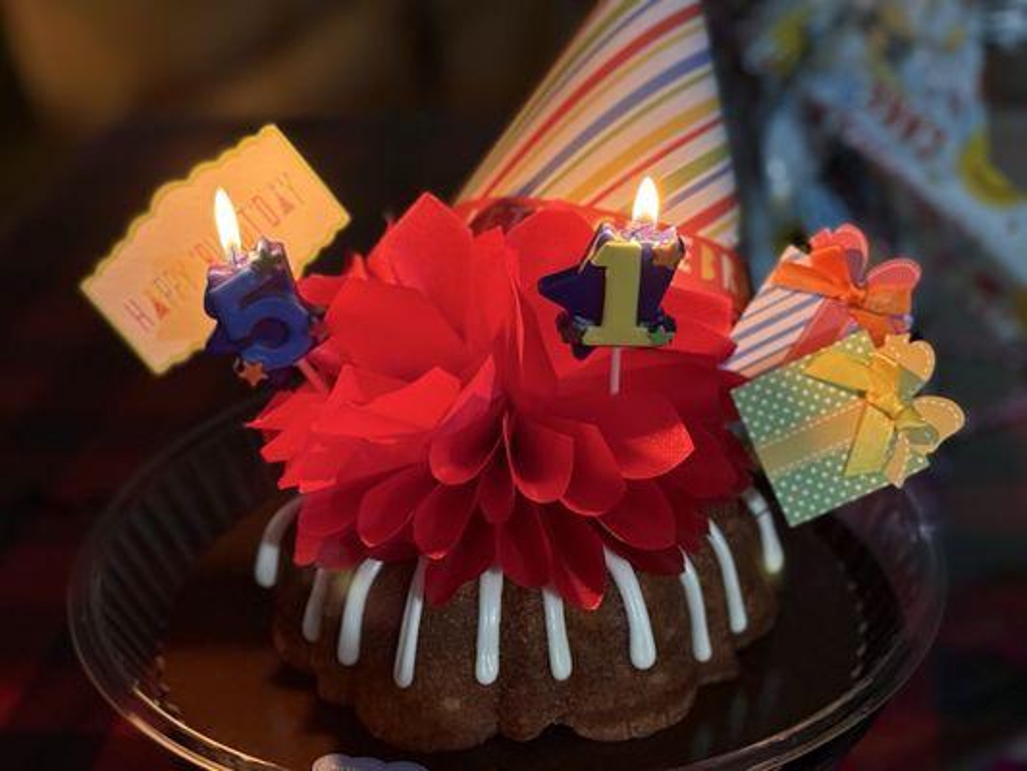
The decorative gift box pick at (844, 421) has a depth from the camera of 0.807 meters.
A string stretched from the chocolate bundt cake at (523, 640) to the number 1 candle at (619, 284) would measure 0.170 meters.
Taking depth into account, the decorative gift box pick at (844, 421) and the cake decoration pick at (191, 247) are 0.272 meters apart.
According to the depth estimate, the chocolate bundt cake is 0.839 meters from the camera.
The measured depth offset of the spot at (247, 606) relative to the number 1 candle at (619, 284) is 0.185 meters.
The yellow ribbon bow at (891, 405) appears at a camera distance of 0.804 meters.
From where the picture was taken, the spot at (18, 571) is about 1.099 meters away.
